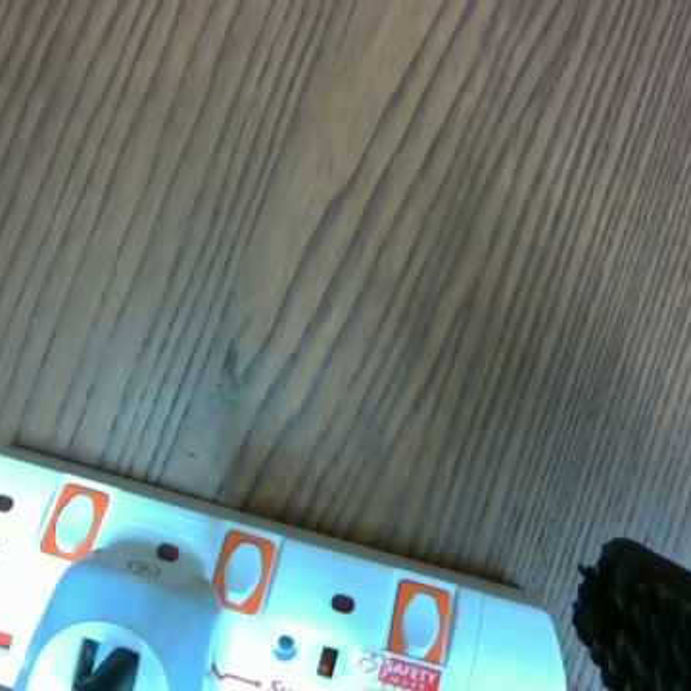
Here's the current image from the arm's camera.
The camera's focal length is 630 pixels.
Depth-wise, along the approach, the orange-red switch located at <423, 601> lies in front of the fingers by 6 centimeters.
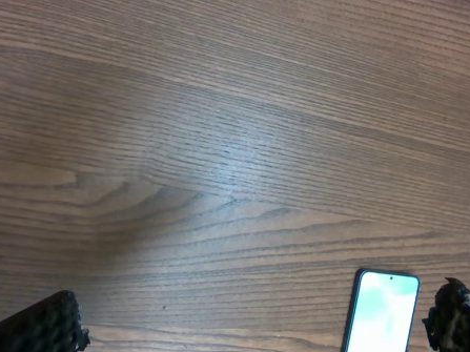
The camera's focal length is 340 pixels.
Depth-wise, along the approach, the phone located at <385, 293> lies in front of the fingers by 20 centimeters.
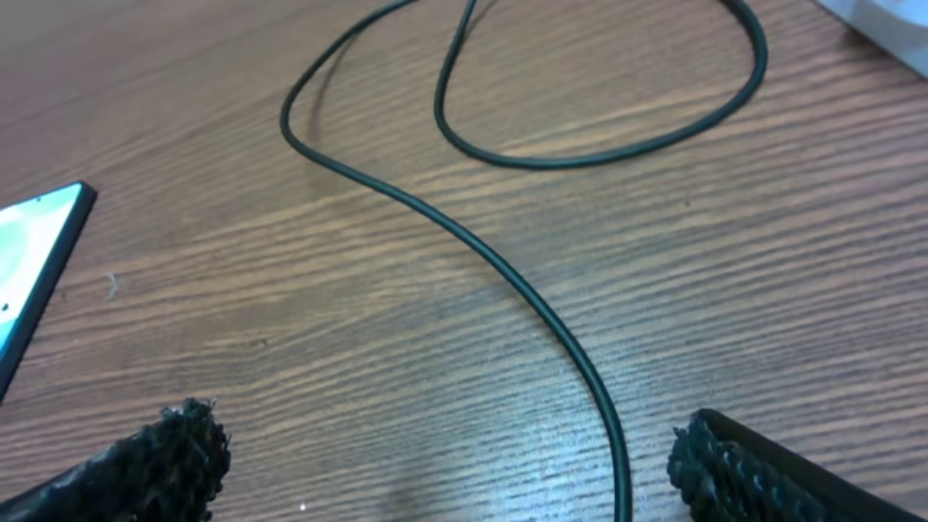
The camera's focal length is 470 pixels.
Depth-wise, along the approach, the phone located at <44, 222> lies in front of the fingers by 20 centimeters.
